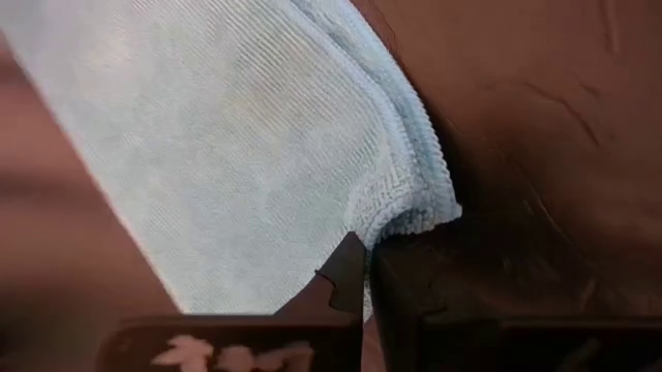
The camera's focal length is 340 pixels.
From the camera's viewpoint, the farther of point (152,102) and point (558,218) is point (152,102).
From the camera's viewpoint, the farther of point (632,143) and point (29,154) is point (29,154).
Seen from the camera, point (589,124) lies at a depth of 10 centimetres.
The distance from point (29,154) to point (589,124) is 32 centimetres.
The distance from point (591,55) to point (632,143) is 3 centimetres.
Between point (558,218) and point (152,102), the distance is 18 centimetres.
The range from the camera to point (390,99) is 11 centimetres.
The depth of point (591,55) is 9 centimetres.
